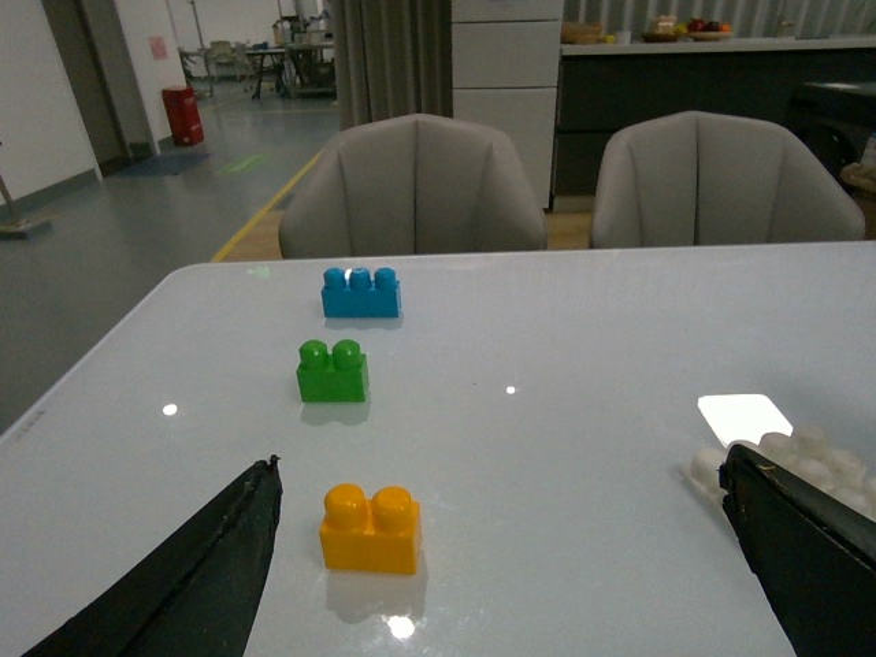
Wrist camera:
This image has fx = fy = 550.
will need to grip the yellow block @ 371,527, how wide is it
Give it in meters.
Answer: 0.07
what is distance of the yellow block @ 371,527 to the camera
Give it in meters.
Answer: 0.36
